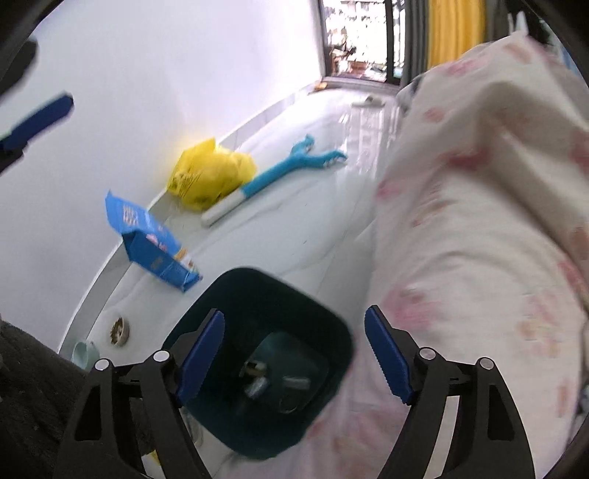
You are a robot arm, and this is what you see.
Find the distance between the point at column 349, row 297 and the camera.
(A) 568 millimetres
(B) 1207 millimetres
A
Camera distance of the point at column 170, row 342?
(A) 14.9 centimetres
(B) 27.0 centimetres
B
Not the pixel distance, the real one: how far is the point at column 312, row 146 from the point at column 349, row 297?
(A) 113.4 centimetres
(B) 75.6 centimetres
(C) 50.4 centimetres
B
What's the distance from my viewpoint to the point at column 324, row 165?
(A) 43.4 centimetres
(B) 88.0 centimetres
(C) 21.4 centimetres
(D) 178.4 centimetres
B
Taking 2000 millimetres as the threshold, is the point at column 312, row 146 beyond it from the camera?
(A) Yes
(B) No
B
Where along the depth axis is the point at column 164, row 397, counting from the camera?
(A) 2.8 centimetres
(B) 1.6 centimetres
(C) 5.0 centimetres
C
